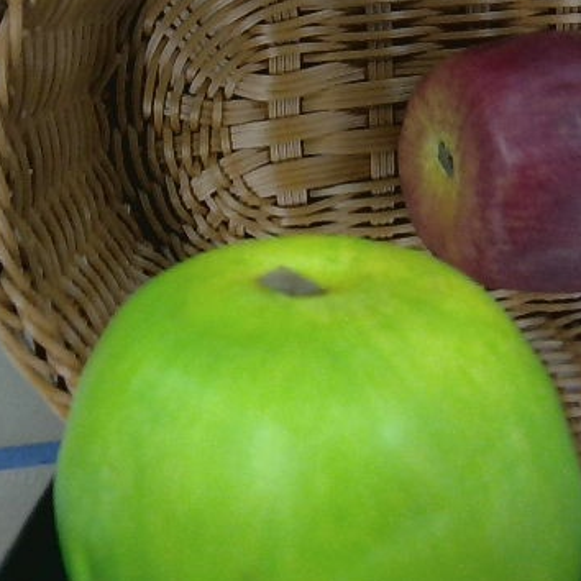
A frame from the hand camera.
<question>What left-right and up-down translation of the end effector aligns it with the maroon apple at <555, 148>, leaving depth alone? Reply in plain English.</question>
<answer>Shift 68 mm right and 69 mm up.</answer>
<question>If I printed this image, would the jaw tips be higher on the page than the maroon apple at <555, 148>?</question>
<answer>No.</answer>
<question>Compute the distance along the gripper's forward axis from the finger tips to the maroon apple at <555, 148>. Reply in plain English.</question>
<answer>That'd be 44 mm.</answer>
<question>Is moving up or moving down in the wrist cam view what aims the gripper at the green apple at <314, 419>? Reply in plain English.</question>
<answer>Camera frame says up.</answer>
